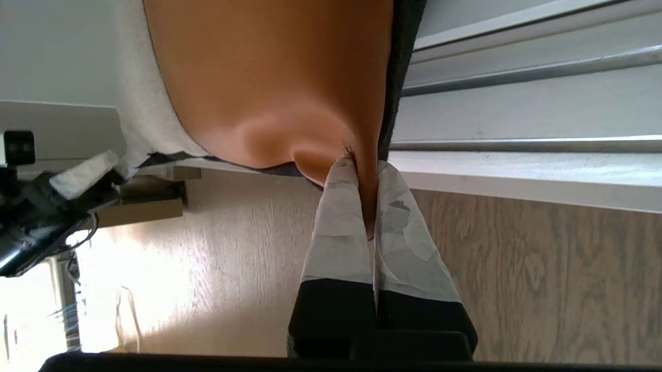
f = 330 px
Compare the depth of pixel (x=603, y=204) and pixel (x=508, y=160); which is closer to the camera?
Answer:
Pixel (x=603, y=204).
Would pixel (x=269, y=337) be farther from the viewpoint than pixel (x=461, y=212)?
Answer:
Yes.
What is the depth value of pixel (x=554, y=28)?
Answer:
19.4 centimetres.
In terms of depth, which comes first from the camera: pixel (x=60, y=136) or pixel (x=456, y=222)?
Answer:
Pixel (x=456, y=222).
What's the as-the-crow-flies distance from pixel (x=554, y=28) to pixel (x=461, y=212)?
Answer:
16.7 centimetres.
